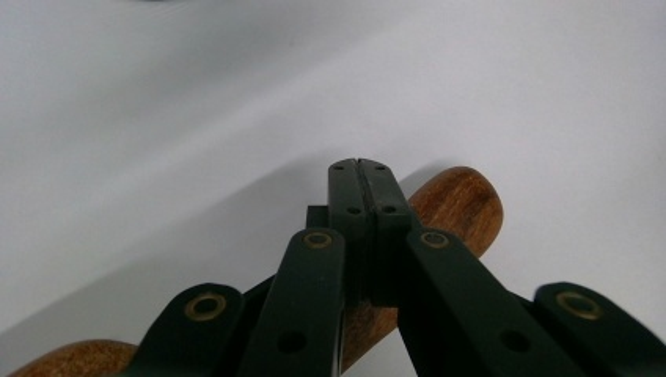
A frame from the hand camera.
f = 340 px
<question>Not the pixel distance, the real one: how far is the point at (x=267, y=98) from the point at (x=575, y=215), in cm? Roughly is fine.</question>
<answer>About 13 cm.</answer>
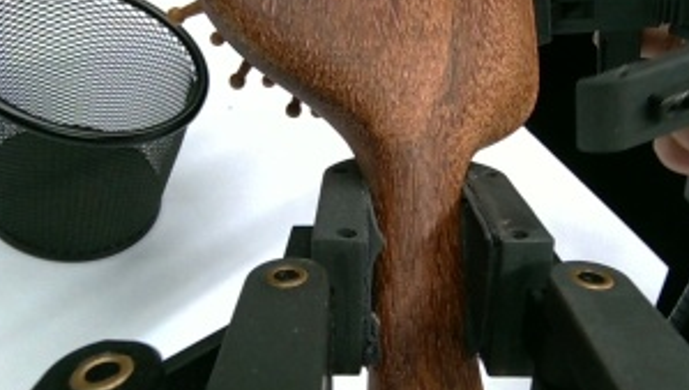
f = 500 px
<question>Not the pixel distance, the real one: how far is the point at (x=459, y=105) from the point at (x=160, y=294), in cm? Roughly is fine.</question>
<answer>About 22 cm.</answer>
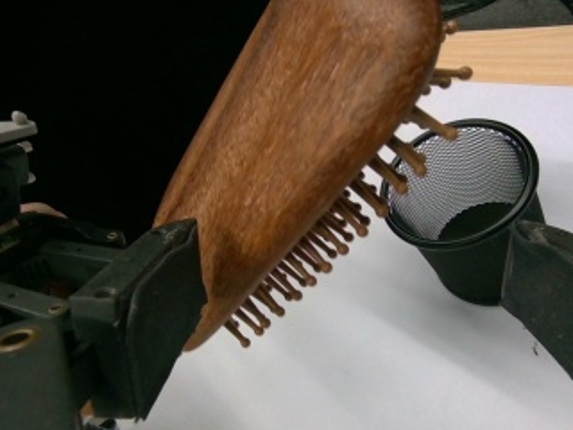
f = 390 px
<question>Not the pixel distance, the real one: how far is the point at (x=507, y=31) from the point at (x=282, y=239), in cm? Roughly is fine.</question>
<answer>About 44 cm.</answer>
